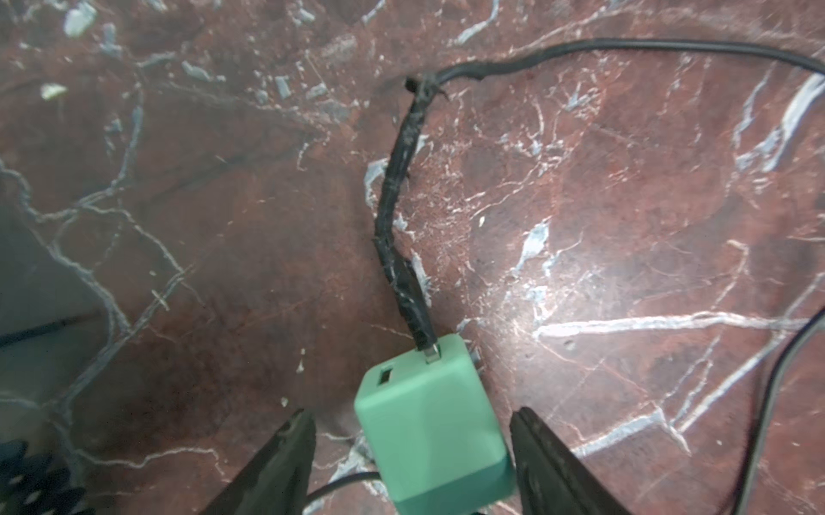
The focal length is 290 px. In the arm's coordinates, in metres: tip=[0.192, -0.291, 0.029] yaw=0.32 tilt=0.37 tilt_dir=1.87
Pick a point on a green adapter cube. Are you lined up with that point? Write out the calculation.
Green adapter cube: at (431, 423)
Where the gripper would land: (412, 419)
Offset right in the picture ≈ 0.006 m
Offset up in the picture ≈ 0.003 m
Picture right, in the arm's axes = (cos(yaw), sin(yaw)) = (cos(0.32), sin(0.32)) = (0.949, 0.315)
Picture up, in the arm's axes = (-sin(yaw), cos(yaw)) = (-0.315, 0.949)
Move = offset right * picture right + offset up * picture up = 0.006 * (0.949, 0.315) + 0.003 * (-0.315, 0.949) = (0.005, 0.005) m
Target = tip + move = (0.192, -0.291) + (0.005, 0.005) = (0.197, -0.286) m
Distance to move = sqrt(0.005^2 + 0.005^2) = 0.007 m
Lined up (within 0.02 m)? 0.007 < 0.02, so yes
